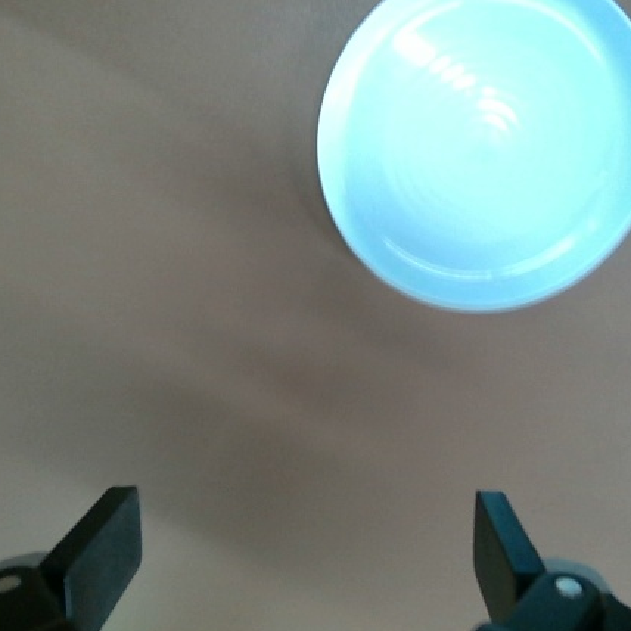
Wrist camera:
1. Seen from my wrist camera, is the pale blue plate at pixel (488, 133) above or below my line, and how far? Spell it out.
Up thirteen centimetres
2. Question for the scene: gripper goes 9 centimetres ahead in its facing direction — is the pale blue plate still beyond it?
Yes
3. Give me the side offset to the pale blue plate, measured from the fingertips. Spell it out.
Right nine centimetres
